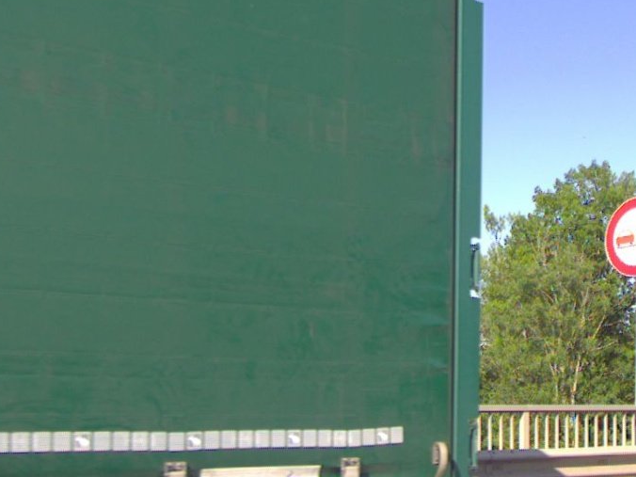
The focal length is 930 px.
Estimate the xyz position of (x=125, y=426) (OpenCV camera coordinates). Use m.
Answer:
(-0.53, 0.50, 2.53)

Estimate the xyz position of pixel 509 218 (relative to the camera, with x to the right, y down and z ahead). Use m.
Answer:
(0.68, -0.06, 3.29)

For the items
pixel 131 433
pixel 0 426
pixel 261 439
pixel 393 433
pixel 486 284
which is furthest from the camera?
pixel 486 284

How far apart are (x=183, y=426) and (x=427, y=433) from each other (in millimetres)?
865

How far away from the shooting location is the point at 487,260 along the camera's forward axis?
3.23 m

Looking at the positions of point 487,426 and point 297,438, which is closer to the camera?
point 297,438

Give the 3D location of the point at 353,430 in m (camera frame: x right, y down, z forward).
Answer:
(0.11, 0.59, 2.93)

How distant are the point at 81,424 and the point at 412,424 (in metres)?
1.10

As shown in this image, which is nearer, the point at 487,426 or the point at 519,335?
the point at 487,426

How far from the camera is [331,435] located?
2.88 metres

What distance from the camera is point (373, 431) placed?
296cm

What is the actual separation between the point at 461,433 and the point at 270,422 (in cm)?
74

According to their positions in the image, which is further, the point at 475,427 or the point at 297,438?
the point at 475,427

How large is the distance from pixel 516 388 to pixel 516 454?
0.24m

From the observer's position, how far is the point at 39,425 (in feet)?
7.98

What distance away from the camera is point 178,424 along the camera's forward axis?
2.69 m

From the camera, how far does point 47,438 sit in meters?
2.43

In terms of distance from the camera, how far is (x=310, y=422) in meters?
2.83

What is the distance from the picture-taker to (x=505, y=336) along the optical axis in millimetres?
3239

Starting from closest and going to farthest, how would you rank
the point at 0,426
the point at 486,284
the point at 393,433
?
1. the point at 0,426
2. the point at 393,433
3. the point at 486,284

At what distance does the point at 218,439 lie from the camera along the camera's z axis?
2.70 m

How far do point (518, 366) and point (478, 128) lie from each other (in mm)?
817

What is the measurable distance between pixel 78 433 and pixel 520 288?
1.62 m
